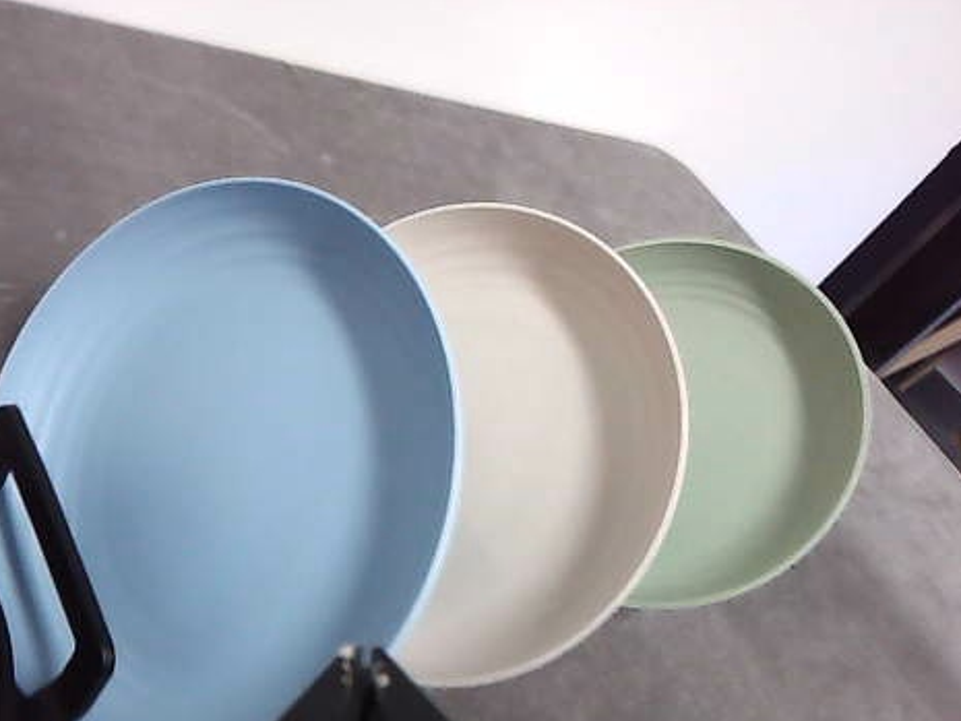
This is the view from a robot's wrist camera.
Query: How far forward along the approach axis does the sage-green plate at (767,350) sit relative to the gripper's fingertips?
Result: around 376 mm
Query: In the left-right direction, how far is the sage-green plate at (767,350) from the fingers?
Result: right 213 mm
Query: How much do the fingers need to go left or right to get in line with the blue plate at (230,381)?
Result: left 49 mm
Query: gripper pushed 500 mm where it points... still short of the blue plate at (230,381)? True or false?
Result: false
